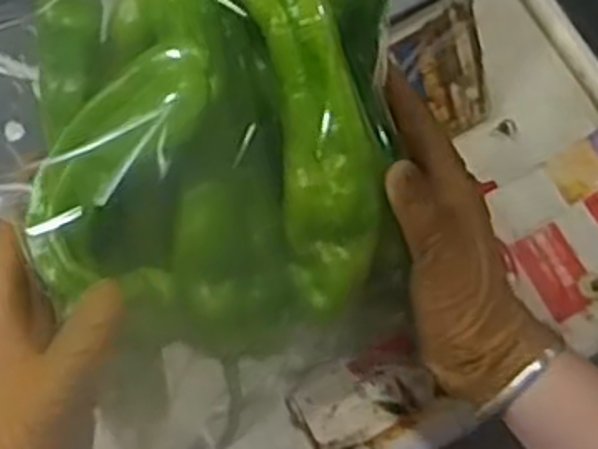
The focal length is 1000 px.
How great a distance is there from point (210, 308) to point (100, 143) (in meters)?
0.09

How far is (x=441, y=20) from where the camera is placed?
0.61 m

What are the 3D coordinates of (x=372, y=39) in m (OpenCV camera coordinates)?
(0.033, -0.083, 0.451)

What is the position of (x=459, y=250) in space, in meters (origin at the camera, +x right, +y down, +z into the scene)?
(0.070, 0.011, 0.452)

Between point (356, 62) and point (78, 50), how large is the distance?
0.12 m

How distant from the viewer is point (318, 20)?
40.3 centimetres

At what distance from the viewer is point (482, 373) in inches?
18.24

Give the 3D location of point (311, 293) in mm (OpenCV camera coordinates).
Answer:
(5, 30, 441)

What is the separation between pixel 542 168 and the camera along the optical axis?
677 mm

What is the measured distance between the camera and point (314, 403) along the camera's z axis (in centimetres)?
62.8

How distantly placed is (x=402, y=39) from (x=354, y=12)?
0.17 metres

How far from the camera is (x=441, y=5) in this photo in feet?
1.99

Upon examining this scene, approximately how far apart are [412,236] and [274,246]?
5.9 centimetres

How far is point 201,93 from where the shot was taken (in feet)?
1.25

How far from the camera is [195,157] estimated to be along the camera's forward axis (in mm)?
415

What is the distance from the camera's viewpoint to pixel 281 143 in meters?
0.43
